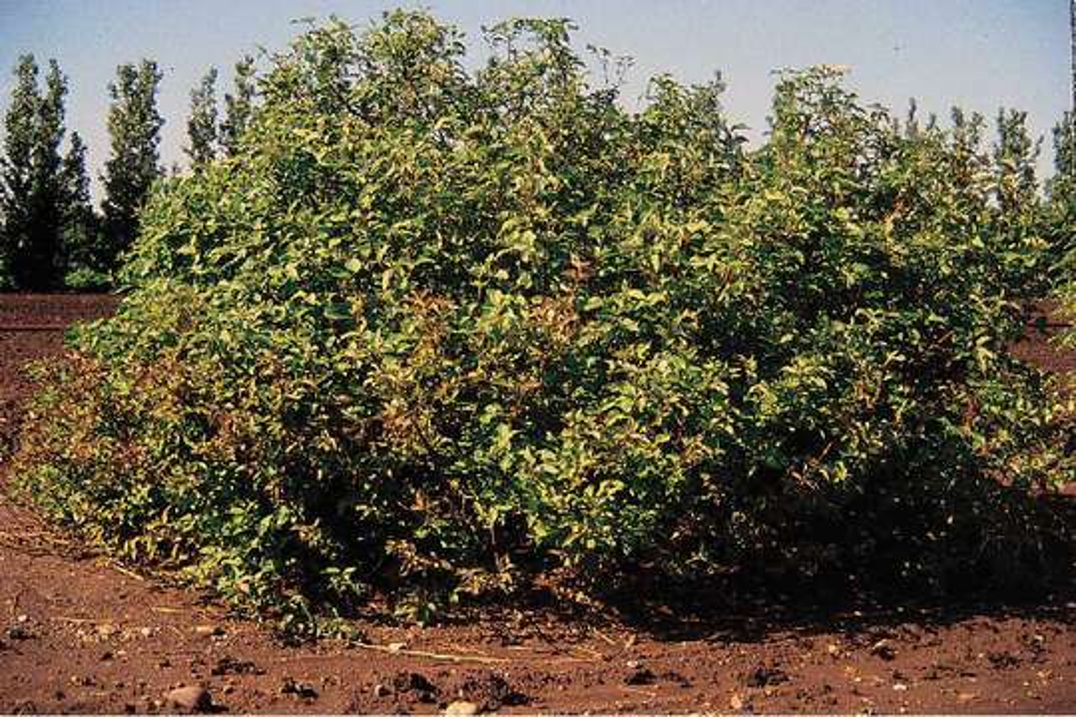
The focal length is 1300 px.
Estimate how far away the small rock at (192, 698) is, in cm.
413.3
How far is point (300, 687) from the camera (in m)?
4.305
